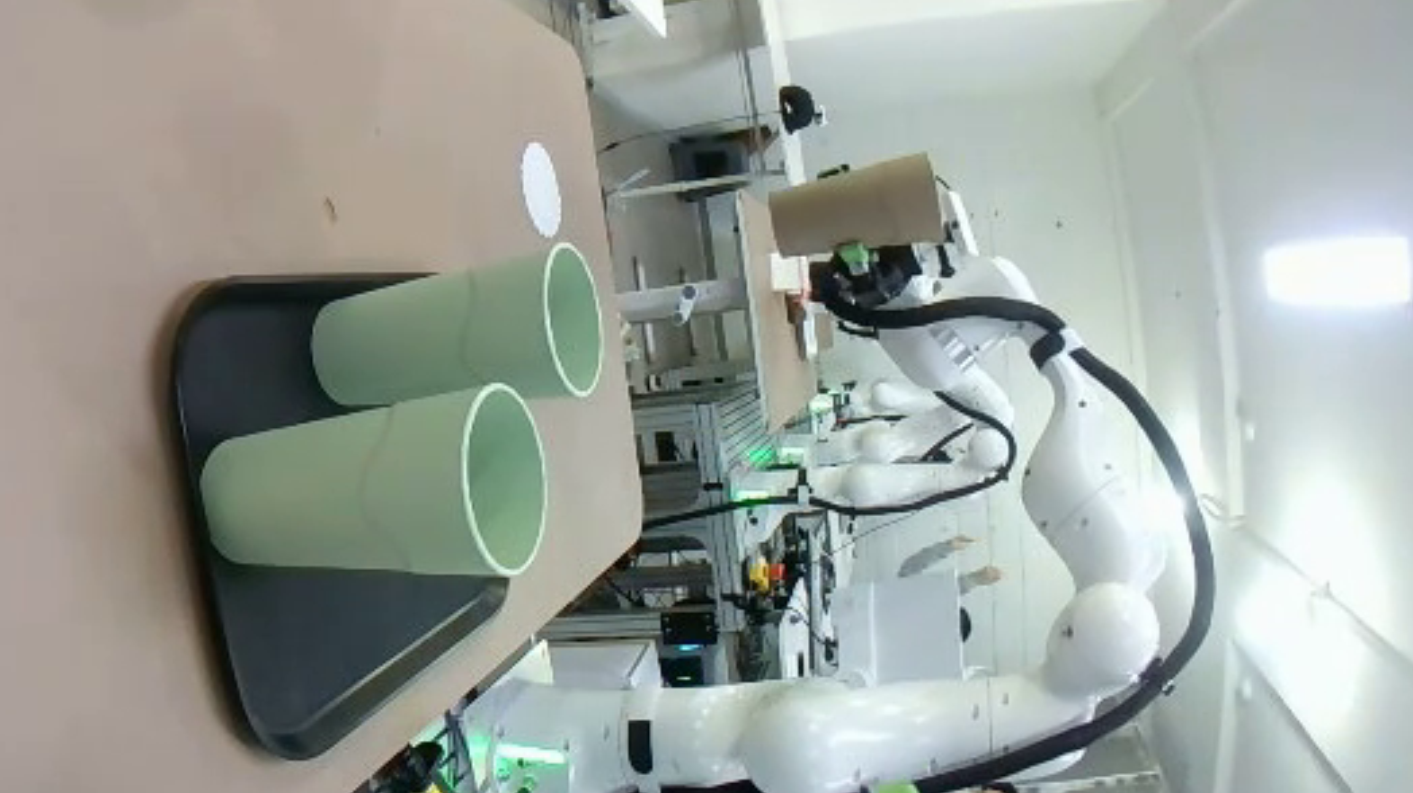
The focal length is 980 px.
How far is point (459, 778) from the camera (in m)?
0.937
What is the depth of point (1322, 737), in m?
2.820
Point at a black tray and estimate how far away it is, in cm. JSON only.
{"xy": [316, 645], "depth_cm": 55.9}
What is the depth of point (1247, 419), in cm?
353.9
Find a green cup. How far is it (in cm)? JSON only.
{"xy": [432, 484], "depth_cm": 41.1}
